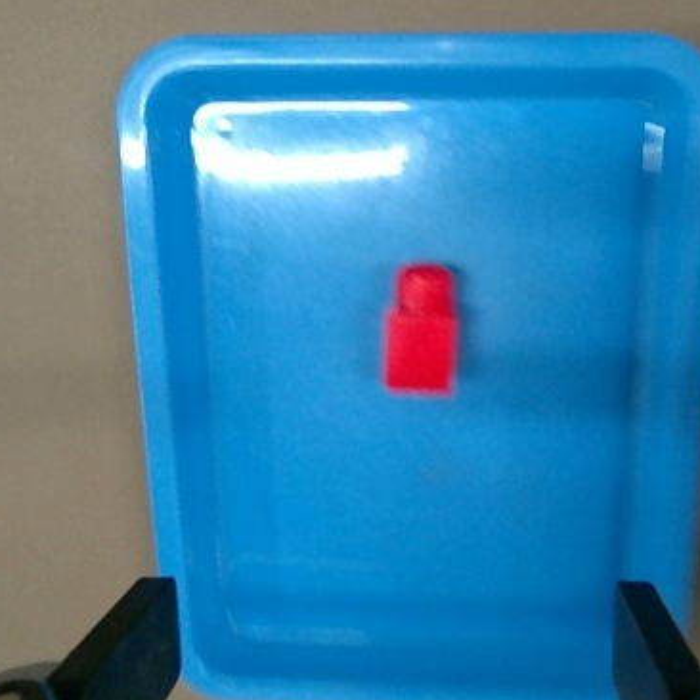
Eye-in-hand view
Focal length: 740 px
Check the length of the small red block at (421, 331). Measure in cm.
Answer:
6.2 cm
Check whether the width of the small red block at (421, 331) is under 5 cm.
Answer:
Yes
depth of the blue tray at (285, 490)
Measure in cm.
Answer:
39.0 cm
